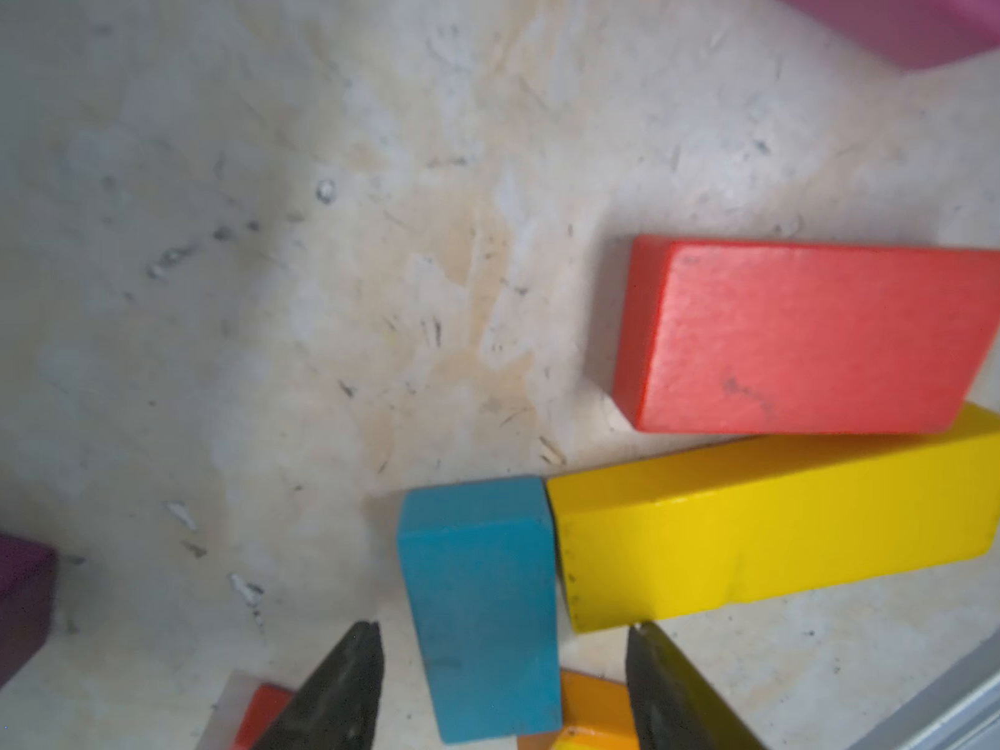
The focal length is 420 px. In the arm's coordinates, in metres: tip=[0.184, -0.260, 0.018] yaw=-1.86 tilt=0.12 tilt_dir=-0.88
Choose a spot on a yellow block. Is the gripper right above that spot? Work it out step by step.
Yellow block: at (774, 525)
Where the gripper would land: (491, 630)
Error right in the picture ≈ 0.053 m
Error up in the picture ≈ 0.030 m
Picture right, in the arm's axes = (cos(yaw), sin(yaw)) = (cos(-1.86), sin(-1.86)) = (-0.285, -0.958)
Picture up, in the arm's axes = (-sin(yaw), cos(yaw)) = (0.958, -0.285)
Move = error right × picture right + error up × picture up = 0.053 × (-0.285, -0.958) + 0.030 × (0.958, -0.285) = (0.014, -0.059) m
New position = tip + move = (0.184, -0.260) + (0.014, -0.059) = (0.198, -0.319) m
Distance to move = √(0.014² + (-0.059)²) = 0.061 m
Lined up (within 0.02 m)? 0.061 ≥ 0.02, so no
